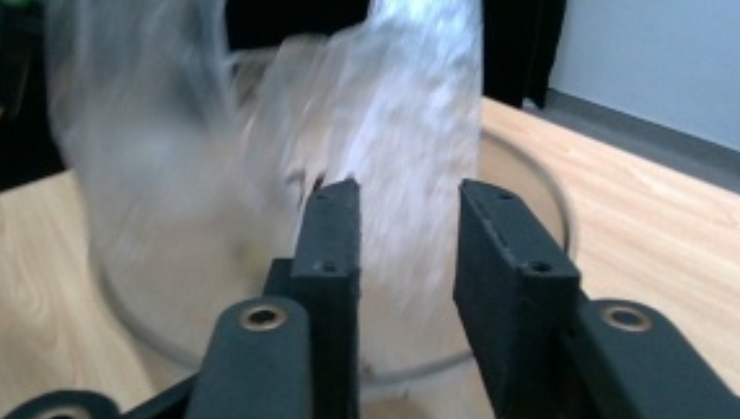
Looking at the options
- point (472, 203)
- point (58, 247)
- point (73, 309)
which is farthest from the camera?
point (58, 247)

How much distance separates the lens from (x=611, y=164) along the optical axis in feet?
1.73

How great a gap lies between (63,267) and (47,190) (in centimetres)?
12.5

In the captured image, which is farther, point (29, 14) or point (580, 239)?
point (580, 239)

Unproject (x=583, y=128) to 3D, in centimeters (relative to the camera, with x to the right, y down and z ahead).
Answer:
(72.5, -27.8, 191.5)

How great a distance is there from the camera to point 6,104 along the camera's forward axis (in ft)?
0.65

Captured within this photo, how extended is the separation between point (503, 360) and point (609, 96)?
1.96 metres

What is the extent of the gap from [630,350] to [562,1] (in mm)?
1894

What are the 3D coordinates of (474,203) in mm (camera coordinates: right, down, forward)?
(18, -1, 98)

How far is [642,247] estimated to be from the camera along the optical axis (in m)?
0.43

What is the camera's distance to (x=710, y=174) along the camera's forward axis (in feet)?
5.52

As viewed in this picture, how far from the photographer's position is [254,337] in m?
0.07

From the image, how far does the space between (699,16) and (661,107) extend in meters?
0.29

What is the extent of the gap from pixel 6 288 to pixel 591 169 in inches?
19.25

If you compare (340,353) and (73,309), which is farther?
(73,309)

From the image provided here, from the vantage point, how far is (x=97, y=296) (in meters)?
0.39

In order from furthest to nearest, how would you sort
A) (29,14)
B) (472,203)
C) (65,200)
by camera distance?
1. (65,200)
2. (29,14)
3. (472,203)

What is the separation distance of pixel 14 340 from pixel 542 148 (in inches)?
18.31

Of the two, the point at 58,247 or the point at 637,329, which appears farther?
the point at 58,247

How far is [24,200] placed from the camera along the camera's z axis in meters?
0.49

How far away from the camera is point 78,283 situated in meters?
0.40

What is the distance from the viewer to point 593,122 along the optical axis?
1900 millimetres

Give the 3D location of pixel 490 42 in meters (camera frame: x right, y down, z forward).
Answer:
(0.349, -0.485, 1.626)
